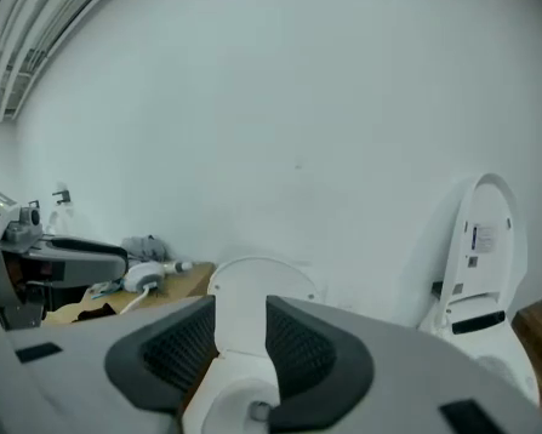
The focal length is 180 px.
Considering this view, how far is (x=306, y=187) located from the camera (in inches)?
25.24

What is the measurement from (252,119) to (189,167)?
1.062 ft

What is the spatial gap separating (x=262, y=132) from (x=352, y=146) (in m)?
0.31

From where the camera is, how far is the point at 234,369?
525 millimetres

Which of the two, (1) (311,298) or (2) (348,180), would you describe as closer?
(1) (311,298)

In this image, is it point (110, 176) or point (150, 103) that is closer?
point (150, 103)

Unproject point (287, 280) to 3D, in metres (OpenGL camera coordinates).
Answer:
(0.049, -0.174, -0.494)

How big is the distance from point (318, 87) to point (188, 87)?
0.51 m

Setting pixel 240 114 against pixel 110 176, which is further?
pixel 110 176

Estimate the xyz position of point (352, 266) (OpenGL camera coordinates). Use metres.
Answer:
(0.318, -0.190, -0.694)

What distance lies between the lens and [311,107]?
0.57m

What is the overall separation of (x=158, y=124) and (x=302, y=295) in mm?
876

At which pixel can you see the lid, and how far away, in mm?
(261, 280), 507 mm

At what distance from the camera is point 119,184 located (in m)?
0.77

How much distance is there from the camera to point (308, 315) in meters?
0.09

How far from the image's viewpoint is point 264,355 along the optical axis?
567 millimetres

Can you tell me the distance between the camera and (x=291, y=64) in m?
0.53

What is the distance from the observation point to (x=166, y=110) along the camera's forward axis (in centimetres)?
63.5
